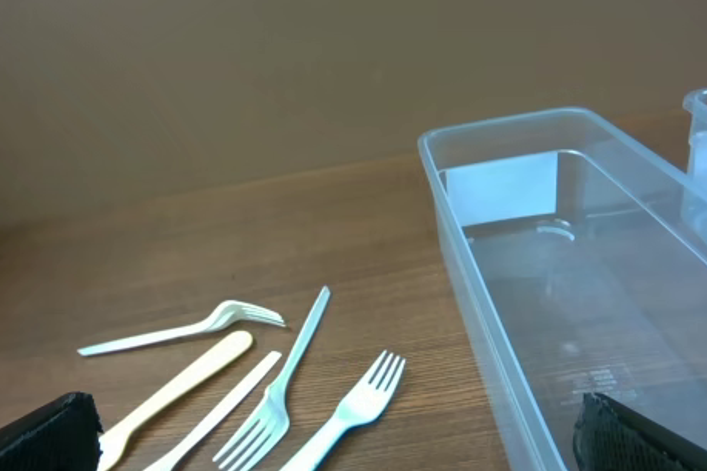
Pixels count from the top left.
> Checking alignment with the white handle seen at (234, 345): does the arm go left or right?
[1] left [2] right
[1]
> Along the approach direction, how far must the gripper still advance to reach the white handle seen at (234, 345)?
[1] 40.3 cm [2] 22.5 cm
[2]
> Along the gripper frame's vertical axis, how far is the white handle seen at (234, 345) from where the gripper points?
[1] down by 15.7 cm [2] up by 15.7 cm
[1]
